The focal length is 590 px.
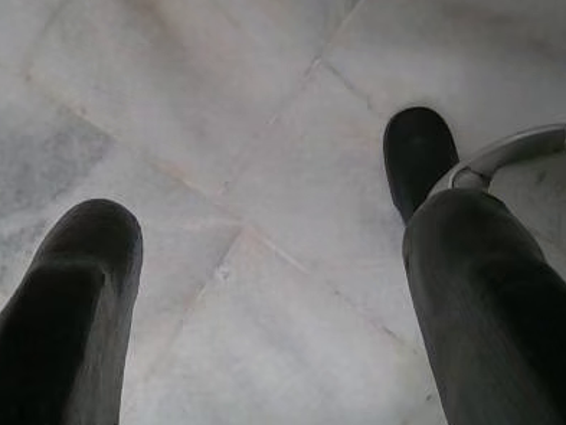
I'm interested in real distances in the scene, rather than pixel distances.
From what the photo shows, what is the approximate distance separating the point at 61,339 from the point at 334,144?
549 mm

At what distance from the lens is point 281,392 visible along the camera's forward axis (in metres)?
0.65

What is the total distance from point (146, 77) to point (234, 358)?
0.32 metres

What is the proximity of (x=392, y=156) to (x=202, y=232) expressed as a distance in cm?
21.2

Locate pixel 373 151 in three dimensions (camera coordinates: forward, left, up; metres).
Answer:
(0.598, -0.089, 0.061)

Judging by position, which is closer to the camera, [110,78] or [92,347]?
[92,347]

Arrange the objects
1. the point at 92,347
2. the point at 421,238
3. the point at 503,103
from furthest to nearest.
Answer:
the point at 503,103
the point at 421,238
the point at 92,347

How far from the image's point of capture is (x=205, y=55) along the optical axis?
59.9 centimetres

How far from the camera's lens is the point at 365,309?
0.62m

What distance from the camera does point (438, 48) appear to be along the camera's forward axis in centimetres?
57.8

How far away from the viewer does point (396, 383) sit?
2.065ft

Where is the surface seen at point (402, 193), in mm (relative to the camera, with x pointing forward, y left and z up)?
(573, -113, 18)

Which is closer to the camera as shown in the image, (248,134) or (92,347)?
(92,347)

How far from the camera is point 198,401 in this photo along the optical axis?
0.66 metres

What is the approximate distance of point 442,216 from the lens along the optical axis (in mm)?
97

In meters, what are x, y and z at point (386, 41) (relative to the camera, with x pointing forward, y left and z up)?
(0.581, -0.100, 0.167)

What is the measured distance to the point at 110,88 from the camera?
24.15 inches

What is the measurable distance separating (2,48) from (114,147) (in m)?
0.17

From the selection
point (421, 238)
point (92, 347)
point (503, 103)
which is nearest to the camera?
point (92, 347)

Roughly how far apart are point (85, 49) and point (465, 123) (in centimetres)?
39.7

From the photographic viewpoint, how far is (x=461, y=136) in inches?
23.10

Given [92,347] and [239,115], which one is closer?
[92,347]

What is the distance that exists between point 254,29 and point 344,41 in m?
0.09
